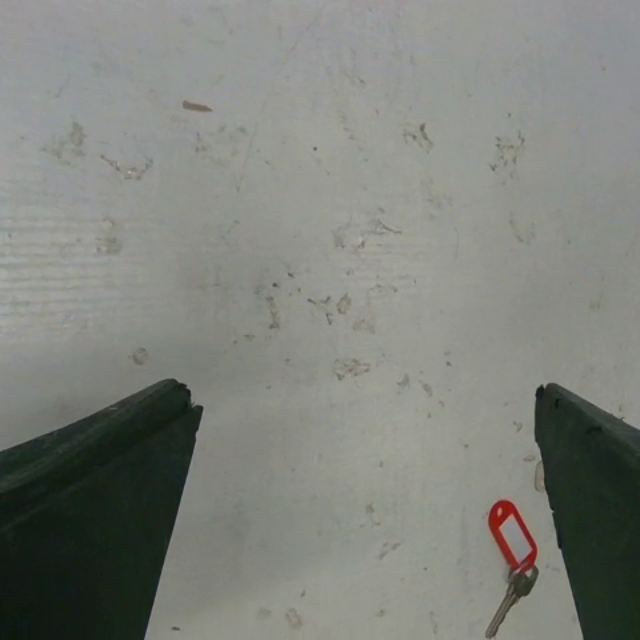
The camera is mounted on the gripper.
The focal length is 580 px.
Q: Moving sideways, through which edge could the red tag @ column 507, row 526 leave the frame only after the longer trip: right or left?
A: Left
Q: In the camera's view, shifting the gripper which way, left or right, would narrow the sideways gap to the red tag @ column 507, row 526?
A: Right
